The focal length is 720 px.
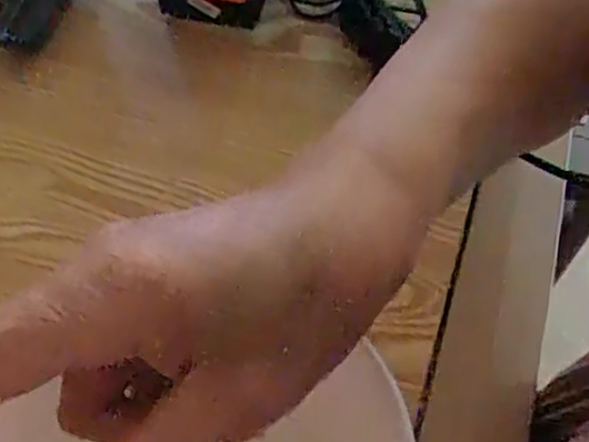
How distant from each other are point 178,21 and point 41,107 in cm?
12.2

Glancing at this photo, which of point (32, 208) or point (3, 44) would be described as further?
point (3, 44)

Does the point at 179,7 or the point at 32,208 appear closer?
the point at 32,208

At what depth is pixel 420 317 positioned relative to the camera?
42.3cm

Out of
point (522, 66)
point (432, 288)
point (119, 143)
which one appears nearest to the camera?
point (522, 66)

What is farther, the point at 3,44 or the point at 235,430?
the point at 3,44

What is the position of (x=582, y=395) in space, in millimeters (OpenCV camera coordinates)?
(148, 90, 386)

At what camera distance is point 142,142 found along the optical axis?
0.486m

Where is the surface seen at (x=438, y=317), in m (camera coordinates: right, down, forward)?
(0.082, 0.055, 0.423)

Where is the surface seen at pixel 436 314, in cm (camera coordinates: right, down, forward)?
(8.1, 5.4, 42.4)

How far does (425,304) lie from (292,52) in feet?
0.683

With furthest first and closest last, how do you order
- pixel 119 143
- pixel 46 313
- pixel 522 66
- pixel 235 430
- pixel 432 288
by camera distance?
1. pixel 119 143
2. pixel 432 288
3. pixel 522 66
4. pixel 235 430
5. pixel 46 313

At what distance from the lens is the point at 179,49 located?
53.2 cm

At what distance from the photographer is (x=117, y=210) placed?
1.515 ft

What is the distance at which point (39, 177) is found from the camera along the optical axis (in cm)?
47.8

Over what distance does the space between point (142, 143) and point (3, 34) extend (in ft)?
0.488

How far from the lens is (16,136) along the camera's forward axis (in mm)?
494

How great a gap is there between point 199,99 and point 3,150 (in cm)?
14.0

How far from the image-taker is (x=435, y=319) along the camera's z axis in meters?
0.423

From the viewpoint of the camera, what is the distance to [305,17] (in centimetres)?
52.6

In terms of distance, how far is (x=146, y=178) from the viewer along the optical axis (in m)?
0.471

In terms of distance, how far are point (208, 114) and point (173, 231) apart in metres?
0.327

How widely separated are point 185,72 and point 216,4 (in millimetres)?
55
